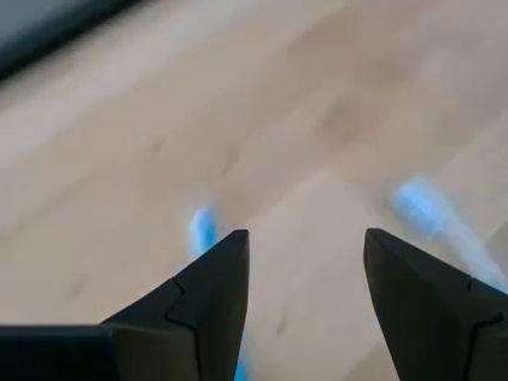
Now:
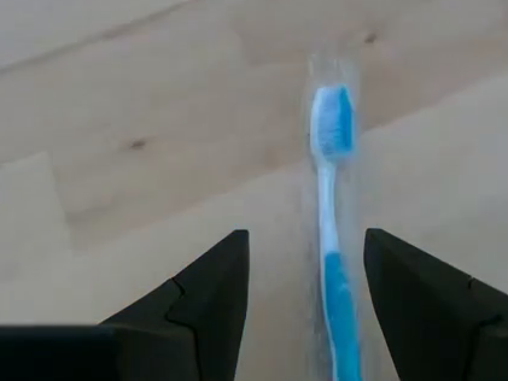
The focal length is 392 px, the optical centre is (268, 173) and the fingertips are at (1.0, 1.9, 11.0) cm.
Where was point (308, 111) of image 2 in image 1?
[188, 232]
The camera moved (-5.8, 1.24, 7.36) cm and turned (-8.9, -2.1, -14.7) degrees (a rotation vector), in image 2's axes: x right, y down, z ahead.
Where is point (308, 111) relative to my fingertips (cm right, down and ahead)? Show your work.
Match in image 1: (188, 232)
Lens distortion: small
Without the rotation = (188, 232) rotated by (8.9, 2.1, 14.7) degrees = (199, 151)
Parallax in x = 199 - 308 = -109 px
Pixels from centre = 199 - 268 = -69 px
Depth = (focal length * move right - pixels from centre * move ahead) / parallax = (392 * (-5.8) - (-69) * 7.36) / (-109) = (-2273.6 - (-507.84)) / (-109) = -1765.76 / (-109) = 16.2 cm
Right of the camera = (x - centre x) * depth / focal length = (308 - 268) * 16.2 / 392 = 1.7 cm
Down from the camera = (y - centre y) * depth / focal length = (111 - 173) * 16.2 / 392 = -2.6 cm
Offset = (right, down, depth) - fingertips = (1.7, -2.6, 16.2) - (1.0, 1.9, 11.0) = (0.7, -4.5, 5.2) cm
Between the fingers? no
